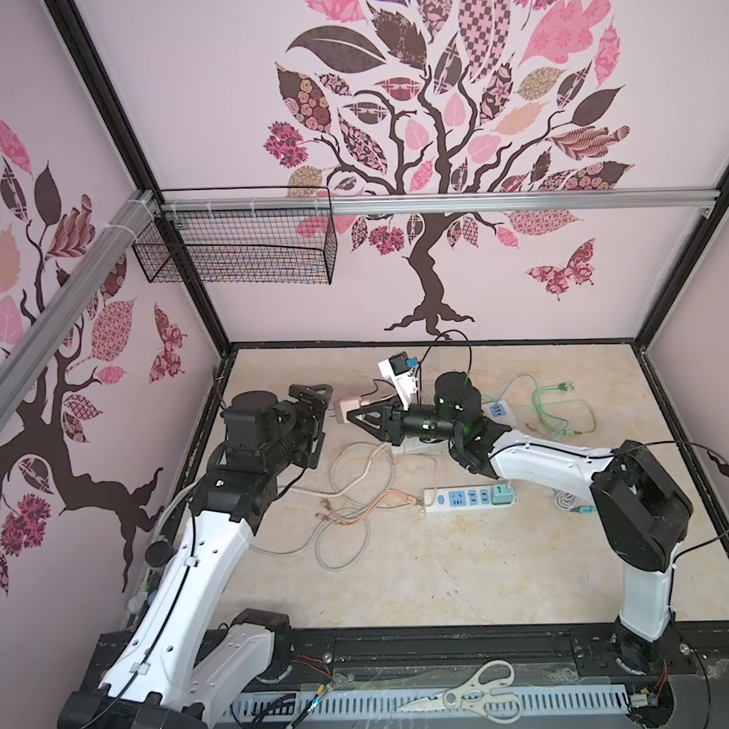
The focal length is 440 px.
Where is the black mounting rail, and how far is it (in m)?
(570, 655), 0.759 m
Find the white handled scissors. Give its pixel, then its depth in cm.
(484, 691), 71.9 cm
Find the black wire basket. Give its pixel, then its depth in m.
(279, 235), 0.968 m
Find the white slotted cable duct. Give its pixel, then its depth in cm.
(350, 707), 71.2 cm
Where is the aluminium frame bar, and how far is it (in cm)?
(126, 225), 81.1 cm
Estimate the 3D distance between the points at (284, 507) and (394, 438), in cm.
37.1
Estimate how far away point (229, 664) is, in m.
0.54
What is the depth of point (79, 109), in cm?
74.9
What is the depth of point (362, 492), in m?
0.95
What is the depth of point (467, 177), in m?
0.93
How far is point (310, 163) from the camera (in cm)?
89.6
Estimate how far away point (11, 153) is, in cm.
61.5
